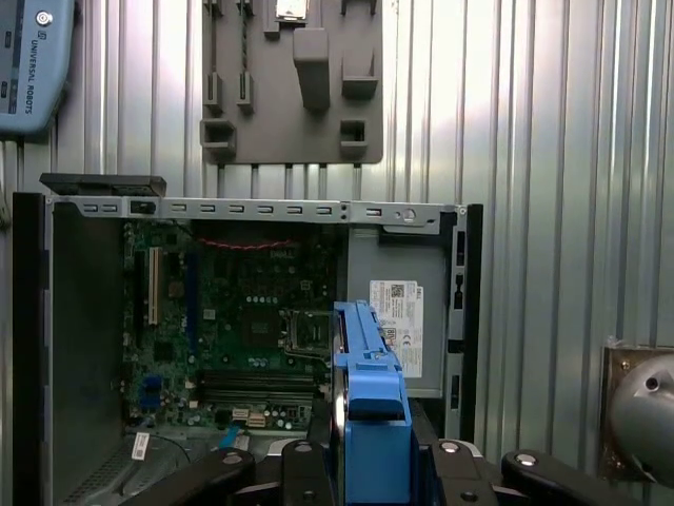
The scene depth at the spot at pixel (418,102) is 19.2 inches.
Between the motherboard at pixel (243,317) and the spot at pixel (479,96), the distance is 14.8 inches.
The estimated depth of the motherboard at pixel (243,317) from the camera is 18.6 inches.
The z-distance from the camera to the spot at pixel (137,117) is 19.2 inches.
